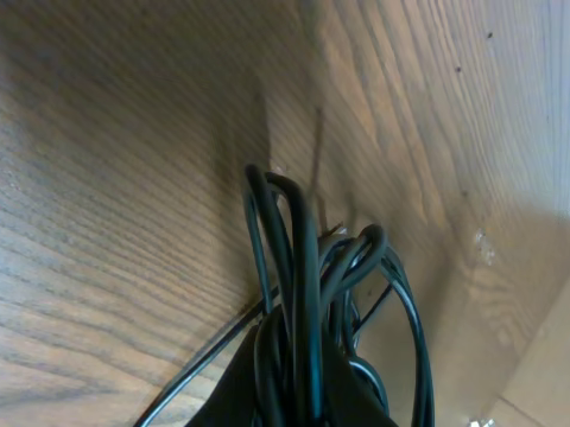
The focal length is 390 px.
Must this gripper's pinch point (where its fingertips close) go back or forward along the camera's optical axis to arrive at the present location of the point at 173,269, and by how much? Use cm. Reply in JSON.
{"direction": "forward", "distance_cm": 7.8}

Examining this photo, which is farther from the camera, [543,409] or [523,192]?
[543,409]

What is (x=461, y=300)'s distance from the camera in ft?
1.392

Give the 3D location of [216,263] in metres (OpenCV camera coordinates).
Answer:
(-0.033, 0.024, 0.188)

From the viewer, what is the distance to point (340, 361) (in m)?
0.075

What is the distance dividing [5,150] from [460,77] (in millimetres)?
266

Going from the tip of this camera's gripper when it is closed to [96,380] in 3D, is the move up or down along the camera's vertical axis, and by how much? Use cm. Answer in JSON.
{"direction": "down", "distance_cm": 3.9}

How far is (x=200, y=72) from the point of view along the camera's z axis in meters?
0.149

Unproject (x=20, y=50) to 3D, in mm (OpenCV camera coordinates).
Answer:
(-78, -48, 113)

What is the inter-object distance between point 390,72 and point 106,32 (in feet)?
0.500

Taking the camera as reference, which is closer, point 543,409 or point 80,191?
point 80,191

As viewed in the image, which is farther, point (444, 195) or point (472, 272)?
point (472, 272)

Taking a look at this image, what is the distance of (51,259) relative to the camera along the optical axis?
0.455 ft

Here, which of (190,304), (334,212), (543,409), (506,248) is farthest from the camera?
(543,409)

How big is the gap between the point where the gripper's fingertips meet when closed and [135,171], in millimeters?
92

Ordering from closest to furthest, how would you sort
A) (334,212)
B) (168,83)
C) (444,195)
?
(168,83) < (334,212) < (444,195)

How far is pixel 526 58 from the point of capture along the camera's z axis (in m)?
0.323

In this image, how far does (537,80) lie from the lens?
350 mm

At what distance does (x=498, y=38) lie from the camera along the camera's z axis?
0.924 feet

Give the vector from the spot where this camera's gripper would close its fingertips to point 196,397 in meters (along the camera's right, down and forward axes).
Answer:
(-0.049, 0.068, 0.116)

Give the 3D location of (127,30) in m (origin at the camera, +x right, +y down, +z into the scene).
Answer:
(-0.053, -0.061, 0.128)

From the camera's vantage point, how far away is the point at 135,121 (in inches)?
5.54

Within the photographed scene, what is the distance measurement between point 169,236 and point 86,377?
0.070m

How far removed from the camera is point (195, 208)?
0.555 feet

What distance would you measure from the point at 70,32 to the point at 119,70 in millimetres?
17

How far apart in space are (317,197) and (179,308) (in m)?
0.093

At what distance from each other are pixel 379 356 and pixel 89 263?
0.272 metres
